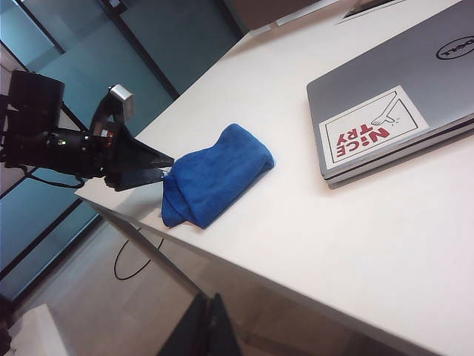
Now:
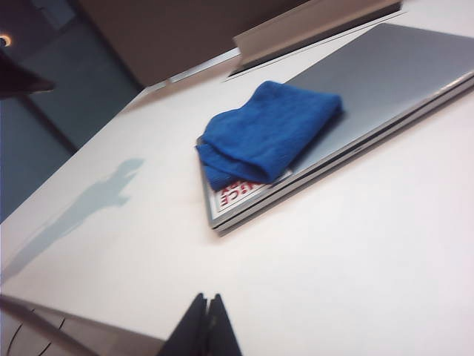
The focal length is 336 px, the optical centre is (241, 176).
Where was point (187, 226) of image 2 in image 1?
[295, 174]
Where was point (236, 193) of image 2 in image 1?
[356, 144]
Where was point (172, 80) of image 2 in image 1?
[278, 23]
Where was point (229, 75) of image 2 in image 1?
[344, 16]
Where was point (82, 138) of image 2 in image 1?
[182, 83]
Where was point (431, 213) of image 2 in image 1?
out of view
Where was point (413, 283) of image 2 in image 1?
out of view
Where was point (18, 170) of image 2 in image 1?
hidden
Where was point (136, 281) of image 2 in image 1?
[243, 220]
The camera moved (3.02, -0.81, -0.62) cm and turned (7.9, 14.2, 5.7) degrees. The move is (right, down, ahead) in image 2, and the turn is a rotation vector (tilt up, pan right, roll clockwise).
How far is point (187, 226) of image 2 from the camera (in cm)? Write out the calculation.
Same point in image 1: (295, 174)
Lens distortion: small
Without the rotation = (295, 174) rotated by (-7.9, -14.2, -5.7) degrees = (213, 219)
Disparity in x = 213 - 187 = 26 px
Pixels from centre = 213 - 241 = -28 px
Depth = (focal length * move right - pixels from centre * move ahead) / disparity = (336 * 3.02 - (-28) * (-0.62)) / 26 = (1014.72 - 17.36) / 26 = 997.36 / 26 = 38.4 cm
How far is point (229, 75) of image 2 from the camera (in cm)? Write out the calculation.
Same point in image 1: (344, 16)
Lens distortion: small
Without the rotation = (344, 16) rotated by (-7.9, -14.2, -5.7) degrees = (242, 70)
Disparity in x = 242 - 229 = 13 px
Pixels from centre = 242 - 241 = 1 px
Depth = (focal length * move right - pixels from centre * move ahead) / disparity = (336 * 3.02 - 1 * (-0.62)) / 13 = (1014.72 - (-0.62)) / 13 = 1015.34 / 13 = 78.1 cm
